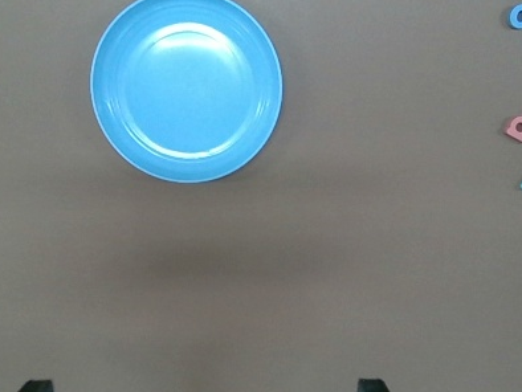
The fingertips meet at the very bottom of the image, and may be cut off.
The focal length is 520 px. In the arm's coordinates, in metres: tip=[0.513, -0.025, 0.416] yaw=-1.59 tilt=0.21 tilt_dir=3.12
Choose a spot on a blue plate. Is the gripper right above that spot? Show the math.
Blue plate: pixel (184, 85)
Where the gripper would land: (229, 142)
Error right in the image: about -0.046 m
Error up in the image: about 0.061 m
Image right, in the arm's axes = (cos(yaw), sin(yaw)) = (cos(-1.59), sin(-1.59)) = (-0.019, -1.000)
Image up, in the arm's axes = (-sin(yaw), cos(yaw)) = (1.000, -0.019)
Move = error right * image right + error up * image up = -0.046 * (-0.019, -1.000) + 0.061 * (1.000, -0.019) = (0.062, 0.045) m
Goal = tip + move = (0.513, -0.025) + (0.062, 0.045) = (0.575, 0.020) m
Length of the move = sqrt(0.062^2 + 0.045^2) = 0.077 m
Lined up (within 0.02 m)? 0.077 >= 0.02, so no
